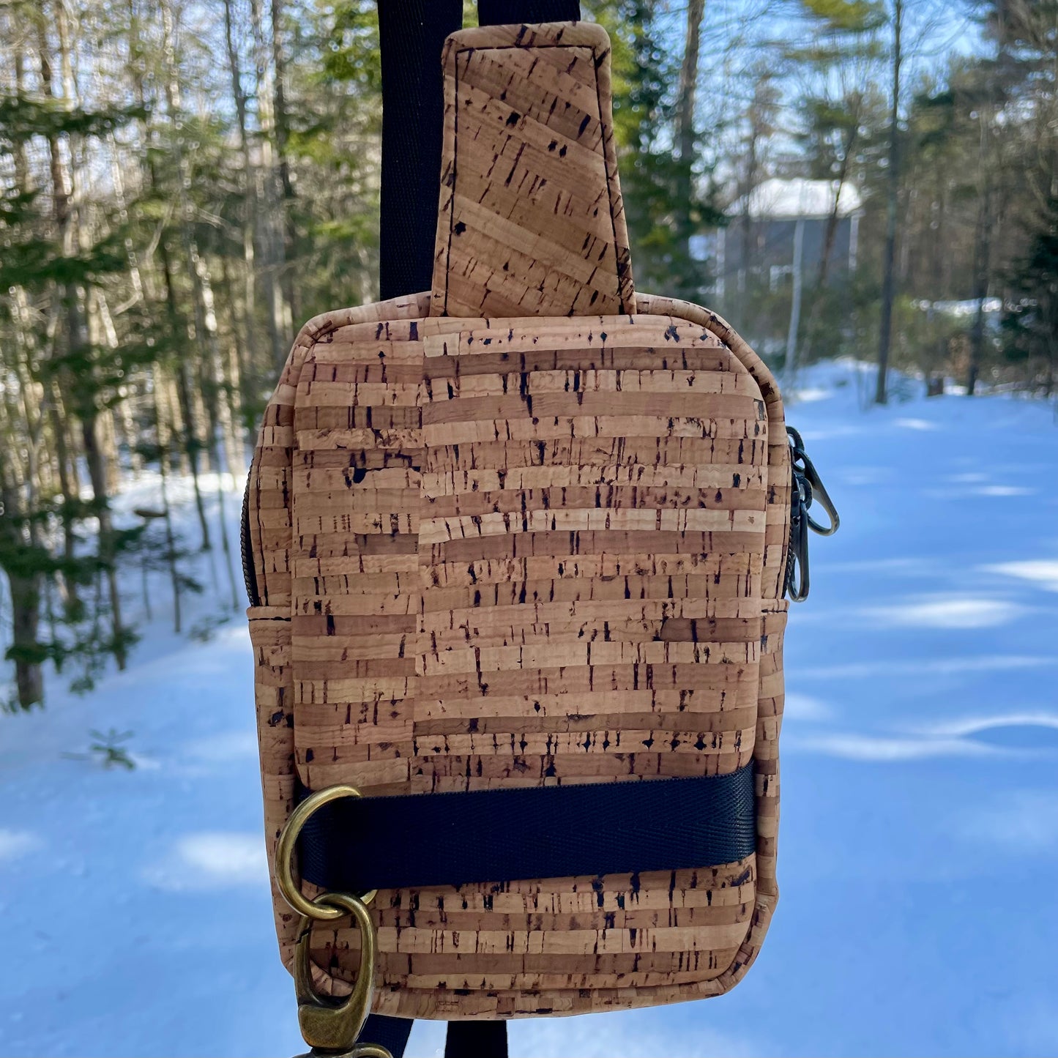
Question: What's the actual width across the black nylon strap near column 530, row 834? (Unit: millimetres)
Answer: 24 mm wide.

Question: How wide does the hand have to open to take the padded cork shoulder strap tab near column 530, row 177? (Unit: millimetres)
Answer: I'd say 49 mm.

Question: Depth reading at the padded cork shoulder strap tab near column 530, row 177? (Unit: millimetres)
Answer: It's roughly 329 mm from the lens.

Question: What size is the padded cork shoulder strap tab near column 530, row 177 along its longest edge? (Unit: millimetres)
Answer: It measures roughly 80 mm.

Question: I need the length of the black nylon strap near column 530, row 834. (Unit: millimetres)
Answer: I make the black nylon strap near column 530, row 834 about 126 mm.

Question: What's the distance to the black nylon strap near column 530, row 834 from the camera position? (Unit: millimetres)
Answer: It's roughly 328 mm from the lens.

